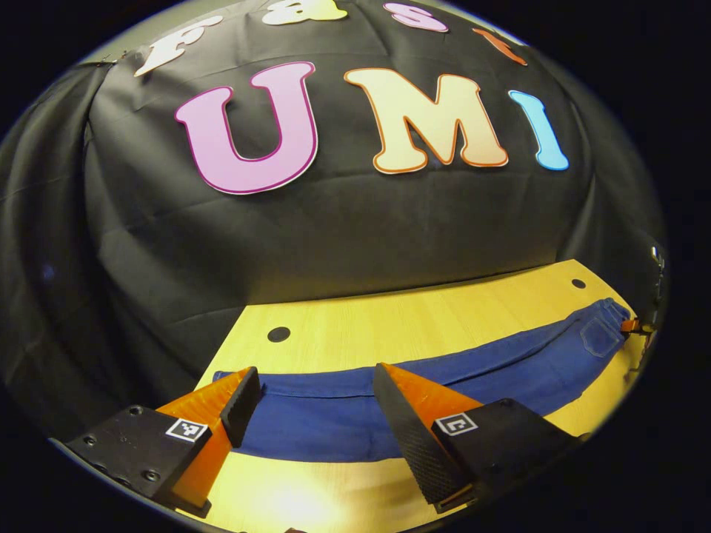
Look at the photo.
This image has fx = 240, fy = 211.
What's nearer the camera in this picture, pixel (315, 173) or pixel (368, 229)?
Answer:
pixel (315, 173)
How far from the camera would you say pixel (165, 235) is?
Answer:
44.8 centimeters
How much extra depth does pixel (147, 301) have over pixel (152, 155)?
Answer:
16.8 centimeters
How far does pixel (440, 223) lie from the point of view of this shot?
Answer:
49.1 centimeters
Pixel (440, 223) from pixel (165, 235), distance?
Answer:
65.8 centimeters
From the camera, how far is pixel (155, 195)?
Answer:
39.1 centimeters
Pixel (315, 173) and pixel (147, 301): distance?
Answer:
64.9 centimeters
